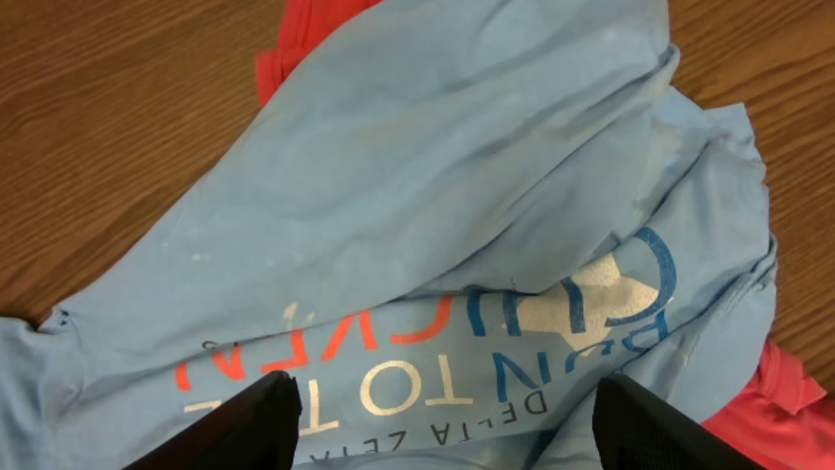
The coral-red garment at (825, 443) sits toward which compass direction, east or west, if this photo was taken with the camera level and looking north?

East.

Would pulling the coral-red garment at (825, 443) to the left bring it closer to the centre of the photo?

Yes.

